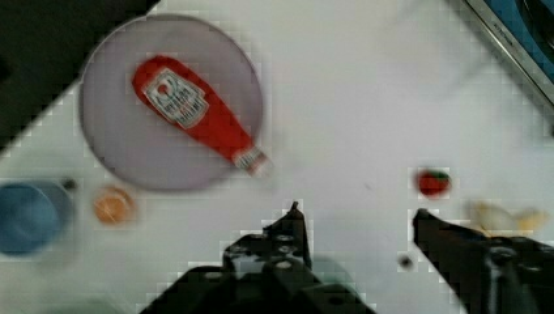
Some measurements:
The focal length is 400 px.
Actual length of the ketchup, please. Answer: approx. 22.1 cm
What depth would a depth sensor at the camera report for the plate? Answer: approx. 56.7 cm
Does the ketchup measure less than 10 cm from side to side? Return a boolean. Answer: true
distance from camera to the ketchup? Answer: approx. 54.2 cm
